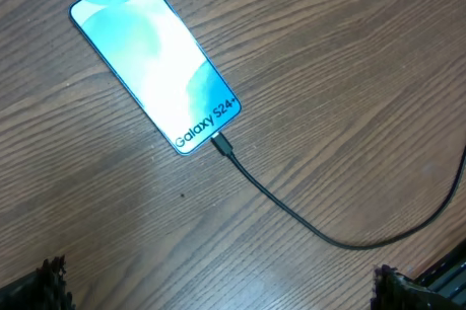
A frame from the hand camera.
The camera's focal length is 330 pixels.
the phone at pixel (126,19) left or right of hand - Left
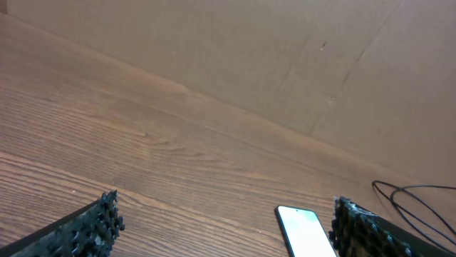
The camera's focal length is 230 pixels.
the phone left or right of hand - Right
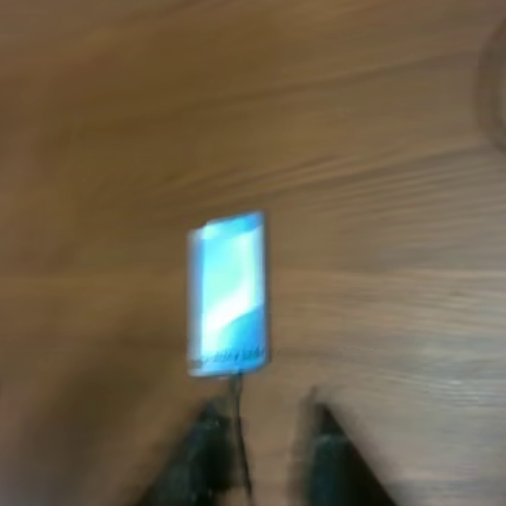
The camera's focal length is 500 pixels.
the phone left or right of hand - Left
